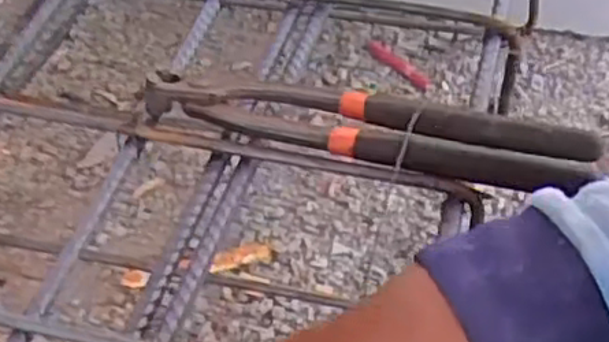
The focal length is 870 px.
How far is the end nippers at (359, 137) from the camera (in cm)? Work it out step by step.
Endpoints: (143, 86), (597, 168)
Real size ≈ 22.6 cm
Size in the image = sqrt((597 - 143)^2 + (168 - 86)^2) = 461 px
Distance from the camera = focal length * real size / size in the image = 870 * 22.6 / 461 = 42.7 cm
